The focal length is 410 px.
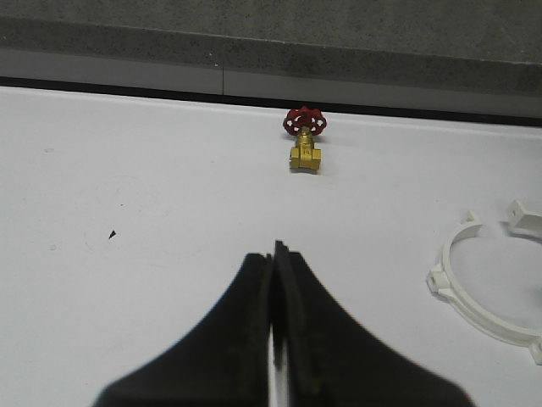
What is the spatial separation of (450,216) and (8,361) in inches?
16.62

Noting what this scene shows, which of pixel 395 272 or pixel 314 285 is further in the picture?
pixel 395 272

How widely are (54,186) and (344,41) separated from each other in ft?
1.206

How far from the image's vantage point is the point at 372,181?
478 millimetres

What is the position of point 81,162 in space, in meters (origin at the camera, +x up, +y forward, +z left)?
(0.025, 0.463, 0.211)

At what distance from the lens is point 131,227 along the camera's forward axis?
405 millimetres

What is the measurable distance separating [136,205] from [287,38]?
0.264 metres

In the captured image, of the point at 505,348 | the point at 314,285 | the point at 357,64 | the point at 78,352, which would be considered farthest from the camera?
the point at 357,64

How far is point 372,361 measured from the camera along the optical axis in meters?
0.068

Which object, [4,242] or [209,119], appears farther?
[209,119]

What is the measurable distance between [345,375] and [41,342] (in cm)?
33.2

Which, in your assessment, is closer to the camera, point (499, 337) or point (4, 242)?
point (499, 337)

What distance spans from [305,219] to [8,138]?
0.352 meters

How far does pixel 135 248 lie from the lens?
0.388 meters

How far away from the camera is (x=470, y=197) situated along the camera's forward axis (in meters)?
0.470

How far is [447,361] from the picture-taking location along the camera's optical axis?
13.19 inches

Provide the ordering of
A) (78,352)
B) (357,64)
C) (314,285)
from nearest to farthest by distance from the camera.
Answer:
(314,285), (78,352), (357,64)

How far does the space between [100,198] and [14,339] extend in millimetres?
150

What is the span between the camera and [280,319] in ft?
0.330

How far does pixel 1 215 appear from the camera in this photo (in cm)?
40.3

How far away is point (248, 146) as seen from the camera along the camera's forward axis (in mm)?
506

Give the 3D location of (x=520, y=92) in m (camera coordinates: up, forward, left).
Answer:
(0.116, 0.532, -0.316)

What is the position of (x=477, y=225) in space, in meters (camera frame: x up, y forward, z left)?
(-0.041, 0.418, -0.205)
